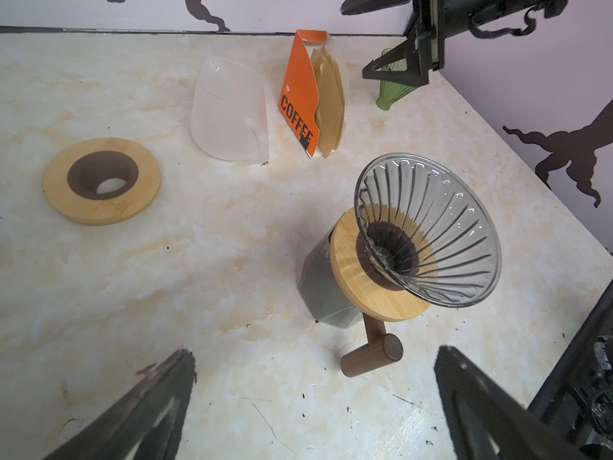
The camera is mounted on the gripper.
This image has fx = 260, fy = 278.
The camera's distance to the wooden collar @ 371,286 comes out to 0.202 m.
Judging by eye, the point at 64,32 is 0.377 m from the camera.
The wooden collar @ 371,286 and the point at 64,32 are 0.544 m apart.
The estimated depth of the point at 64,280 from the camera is 0.245 m.
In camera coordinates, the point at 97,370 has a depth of 0.224 m.
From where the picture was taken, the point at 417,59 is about 0.312 m away.
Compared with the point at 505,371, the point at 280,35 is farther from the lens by 0.250 m.
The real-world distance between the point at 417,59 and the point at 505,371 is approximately 0.382 m.
